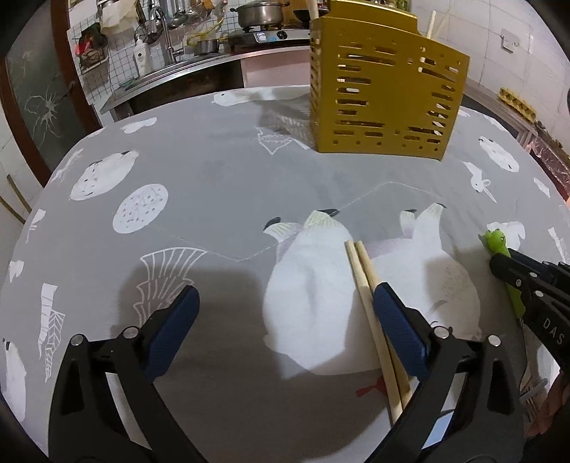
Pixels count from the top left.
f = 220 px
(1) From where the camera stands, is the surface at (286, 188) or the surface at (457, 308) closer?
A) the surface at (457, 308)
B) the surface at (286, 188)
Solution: A
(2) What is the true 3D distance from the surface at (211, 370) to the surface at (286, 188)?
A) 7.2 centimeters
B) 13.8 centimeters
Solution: B
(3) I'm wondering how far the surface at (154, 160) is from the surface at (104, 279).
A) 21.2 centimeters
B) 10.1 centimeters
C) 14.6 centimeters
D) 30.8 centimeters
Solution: C
